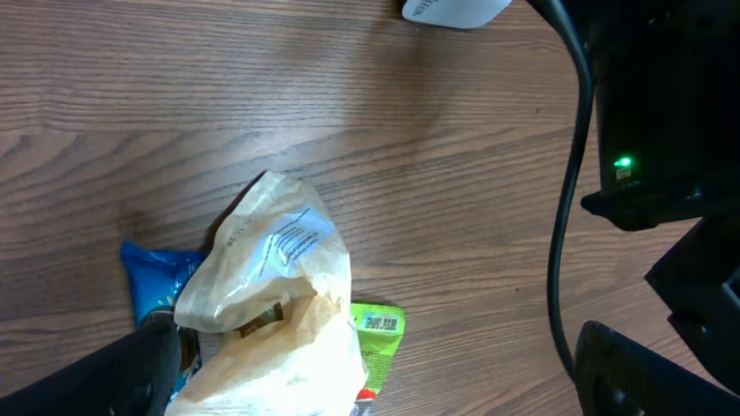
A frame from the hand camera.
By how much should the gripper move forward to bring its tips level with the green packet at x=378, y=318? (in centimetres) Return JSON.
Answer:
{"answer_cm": 18.6}
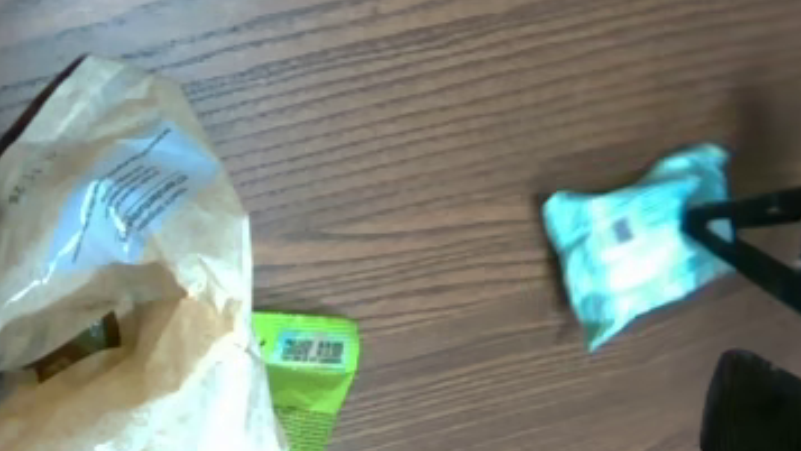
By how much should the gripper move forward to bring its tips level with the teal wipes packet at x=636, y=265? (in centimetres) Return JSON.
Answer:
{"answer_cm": 24.8}
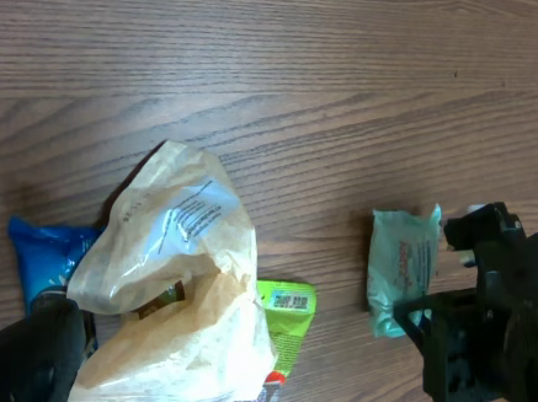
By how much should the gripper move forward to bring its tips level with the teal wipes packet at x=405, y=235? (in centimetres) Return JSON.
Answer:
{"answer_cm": 22.8}
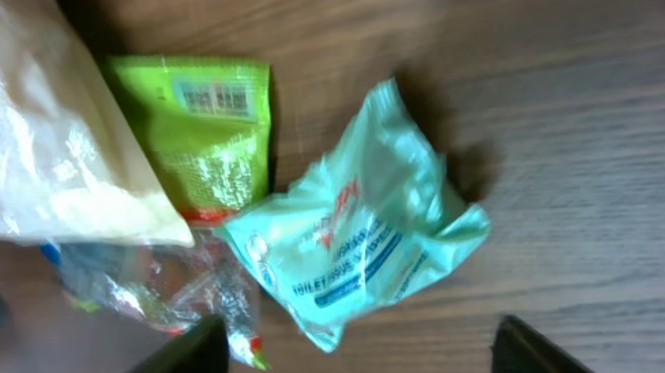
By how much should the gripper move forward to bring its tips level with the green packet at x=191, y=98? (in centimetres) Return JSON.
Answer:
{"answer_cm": 11.8}
